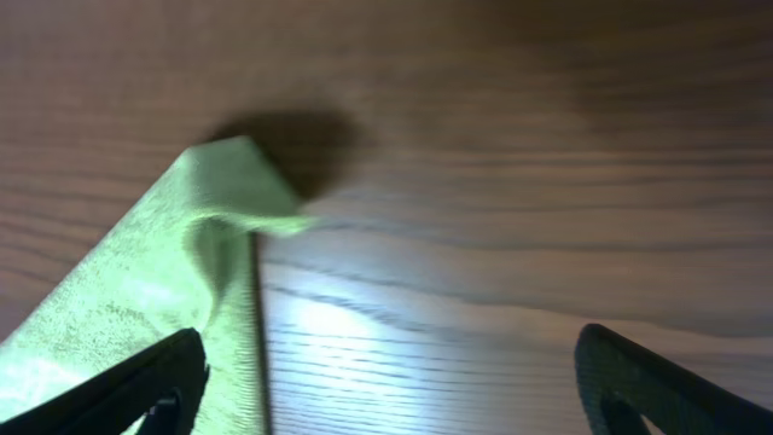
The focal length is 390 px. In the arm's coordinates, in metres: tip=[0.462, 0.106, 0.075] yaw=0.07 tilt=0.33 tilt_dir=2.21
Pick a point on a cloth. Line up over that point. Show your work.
Cloth: pixel (162, 282)
Going straight down, the gripper lands at: (417, 264)
Error right in the picture ≈ -0.137 m
Error up in the picture ≈ -0.018 m
Picture right, in the arm's axes = (cos(yaw), sin(yaw)) = (cos(0.07), sin(0.07)) = (0.998, 0.070)
Picture up, in the arm's axes = (-sin(yaw), cos(yaw)) = (-0.070, 0.998)
Move = error right × picture right + error up × picture up = -0.137 × (0.998, 0.070) + (-0.018) × (-0.070, 0.998) = (-0.135, -0.028) m
Goal = tip + move = (0.462, 0.106) + (-0.135, -0.028) = (0.327, 0.078) m
Length of the move = √((-0.135)² + (-0.028)²) = 0.138 m
Lined up to begin with (within 0.02 m)? 0.138 ≥ 0.02, so no
